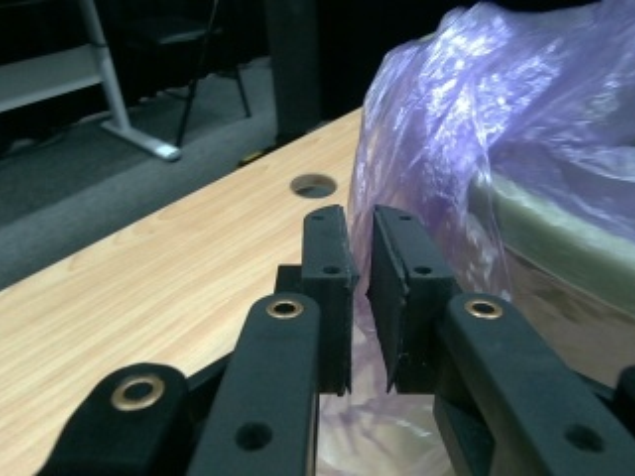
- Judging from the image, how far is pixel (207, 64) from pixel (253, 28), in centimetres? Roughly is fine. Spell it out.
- Thirty-nine centimetres
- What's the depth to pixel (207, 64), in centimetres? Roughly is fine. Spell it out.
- Two hundred thirty-nine centimetres
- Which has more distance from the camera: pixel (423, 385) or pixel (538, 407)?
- Pixel (423, 385)
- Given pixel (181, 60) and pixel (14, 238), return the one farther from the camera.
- Pixel (181, 60)
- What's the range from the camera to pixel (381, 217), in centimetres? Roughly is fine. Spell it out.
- Eleven centimetres
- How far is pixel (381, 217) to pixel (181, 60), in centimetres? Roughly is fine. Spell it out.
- Two hundred forty-one centimetres
